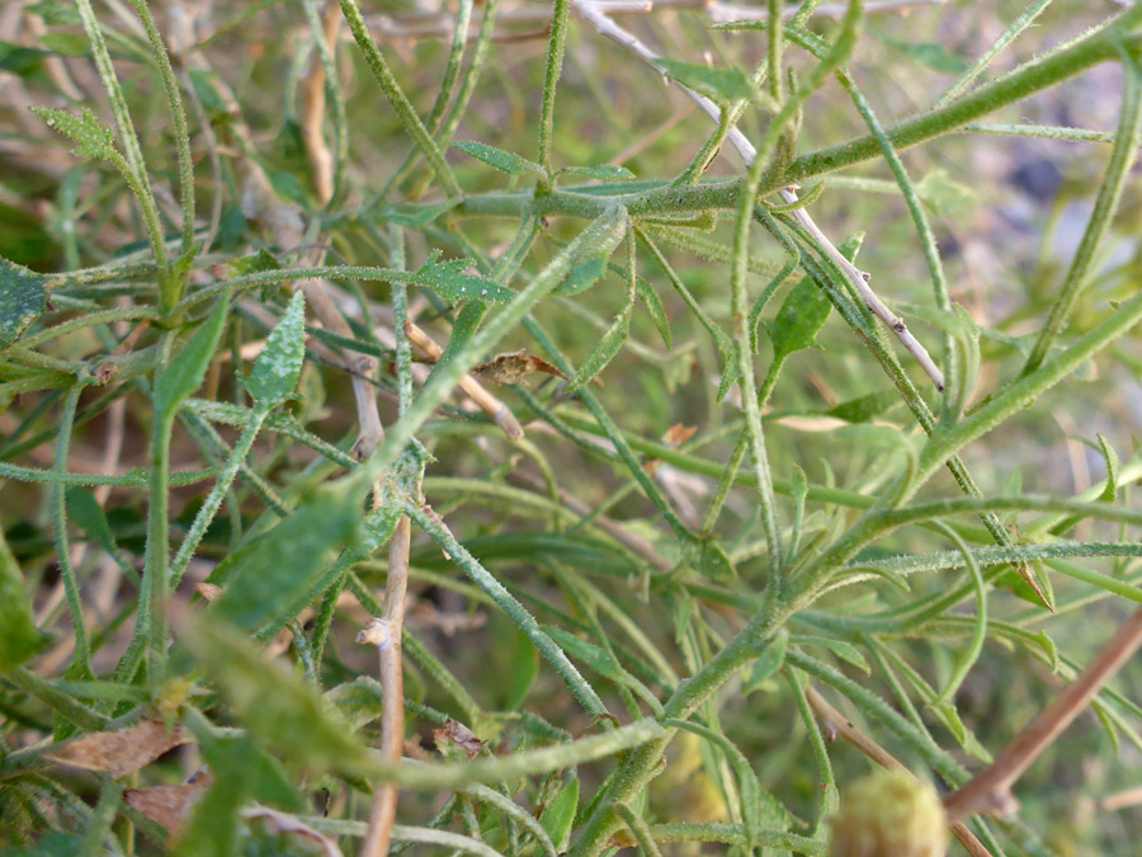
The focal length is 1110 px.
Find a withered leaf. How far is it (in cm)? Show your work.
Pixel: (122, 748)
Edges: (47, 757), (192, 737)
Size in the image = √((192 − 47)² + (757 − 737)²) = 146 px
True size ≈ 2.8 cm
Depth = focal length × true size / size in the image = 1110 × 2.8 / 146 = 21.3 cm
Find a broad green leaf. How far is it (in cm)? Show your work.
Pixel: (272, 698)
Edges: (184, 622), (359, 775)
Size in the image = √((359 − 184)² + (775 − 622)²) = 232 px
True size ≈ 3.2 cm
Depth = focal length × true size / size in the image = 1110 × 3.2 / 232 = 15.3 cm
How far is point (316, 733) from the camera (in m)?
0.15
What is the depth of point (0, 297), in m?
0.26
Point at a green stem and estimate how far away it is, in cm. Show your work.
Pixel: (216, 498)
Edges: (170, 587), (262, 410)
Size in the image = √((262 − 170)² + (587 − 410)²) = 199 px
True size ≈ 4.1 cm
Depth = focal length × true size / size in the image = 1110 × 4.1 / 199 = 22.9 cm
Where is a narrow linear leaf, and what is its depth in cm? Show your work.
Pixel: (190, 363)
Edges: (160, 411), (229, 297)
Size in the image = √((229 − 160)² + (411 − 297)²) = 133 px
True size ≈ 2.4 cm
Depth = focal length × true size / size in the image = 1110 × 2.4 / 133 = 20.0 cm
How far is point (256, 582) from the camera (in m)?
0.16
